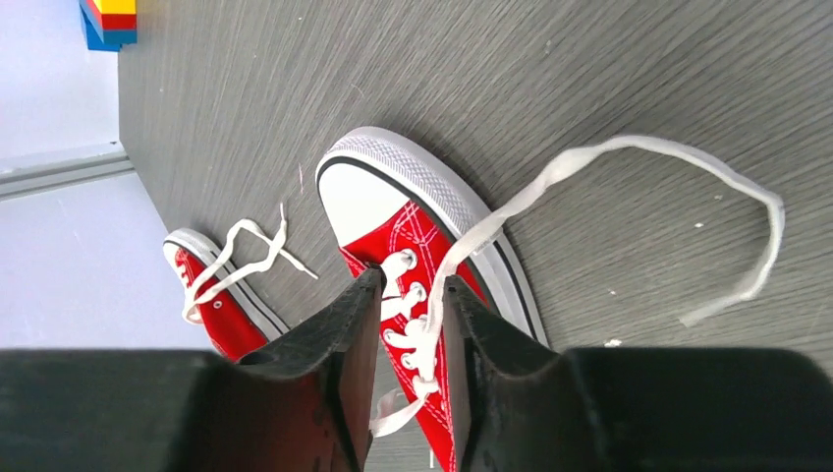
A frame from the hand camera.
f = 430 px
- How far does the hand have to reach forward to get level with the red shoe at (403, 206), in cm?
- About 5.3 cm.
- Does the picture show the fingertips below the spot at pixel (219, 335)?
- No.
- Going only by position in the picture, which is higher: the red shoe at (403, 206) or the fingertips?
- In the picture, the red shoe at (403, 206) appears higher than the fingertips.
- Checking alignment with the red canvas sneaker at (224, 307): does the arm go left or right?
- Should be left.
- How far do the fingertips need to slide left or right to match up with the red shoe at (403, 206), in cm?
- 0.4 cm left, approximately.
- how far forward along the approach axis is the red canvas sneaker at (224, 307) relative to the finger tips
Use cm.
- 14.3 cm.
